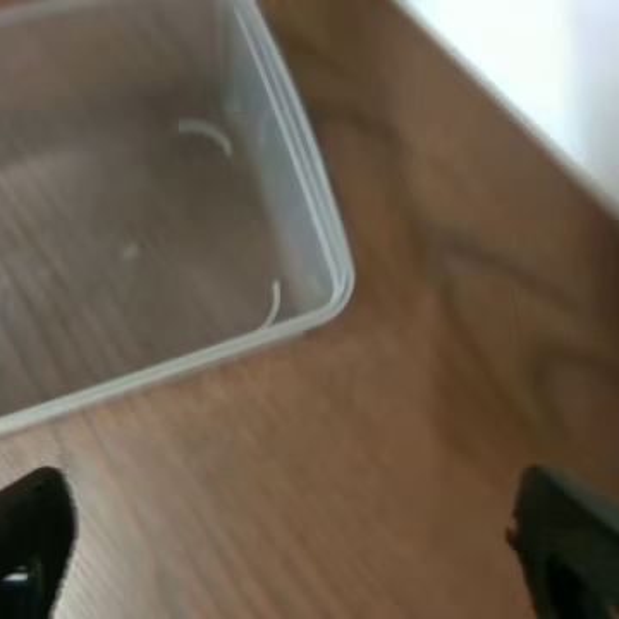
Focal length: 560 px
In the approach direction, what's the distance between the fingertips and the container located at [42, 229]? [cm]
25.1
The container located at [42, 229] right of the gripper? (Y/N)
N
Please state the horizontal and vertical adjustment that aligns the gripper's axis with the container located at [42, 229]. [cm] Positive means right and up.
(-14.7, -2.5)
